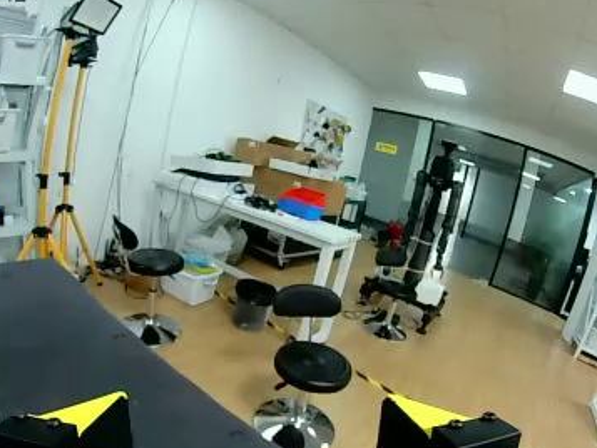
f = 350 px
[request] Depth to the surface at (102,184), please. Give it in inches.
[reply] Looks like 93.2 inches.
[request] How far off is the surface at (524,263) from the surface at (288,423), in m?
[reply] Close to 4.398 metres.
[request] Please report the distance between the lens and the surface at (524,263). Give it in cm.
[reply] About 426.9 centimetres from the camera.
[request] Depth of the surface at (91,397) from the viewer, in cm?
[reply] Roughly 36.8 centimetres.
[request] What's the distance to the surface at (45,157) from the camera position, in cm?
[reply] The depth is 143.9 centimetres.
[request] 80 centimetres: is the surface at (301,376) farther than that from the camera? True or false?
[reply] true
